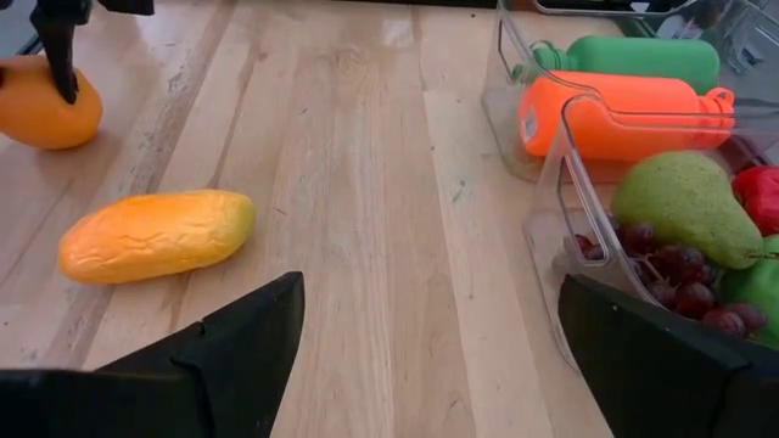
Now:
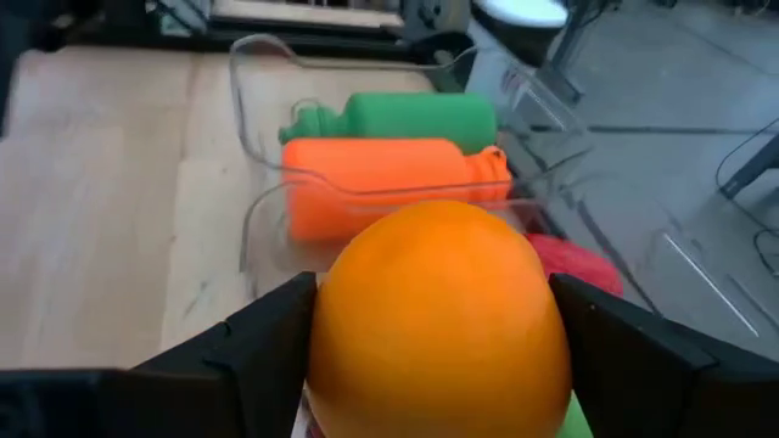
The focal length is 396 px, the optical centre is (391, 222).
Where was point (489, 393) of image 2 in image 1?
out of view
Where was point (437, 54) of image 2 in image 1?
[633, 4]
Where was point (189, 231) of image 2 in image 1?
[443, 144]
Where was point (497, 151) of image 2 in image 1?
[723, 92]
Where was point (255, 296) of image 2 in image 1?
[501, 195]
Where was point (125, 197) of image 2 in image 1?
[392, 115]
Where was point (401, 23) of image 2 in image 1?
out of view
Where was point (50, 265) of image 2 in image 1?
[356, 157]
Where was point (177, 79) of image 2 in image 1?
[404, 27]
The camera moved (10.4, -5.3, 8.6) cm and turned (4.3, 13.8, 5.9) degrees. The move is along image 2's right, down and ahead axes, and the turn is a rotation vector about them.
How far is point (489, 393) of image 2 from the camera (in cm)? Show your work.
In image 1: out of view, so can't triangulate
Estimated depth ≈ 7.5 cm
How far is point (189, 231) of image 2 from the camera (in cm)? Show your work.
In image 1: (443, 144)
Lens distortion: small
With the camera's turn undone = (443, 144) rotated by (-4.3, -13.8, -5.9) degrees = (341, 175)
Disparity in x = 341 - 189 = 152 px
Pixels from centre = 341 - 391 = -50 px
Depth = (focal length × move right - pixels from centre × move ahead) / disparity = (396 × 10.4 - (-50) × 8.6) / 152 = (4118.4 - (-430)) / 152 = 4548.4 / 152 = 29.9 cm
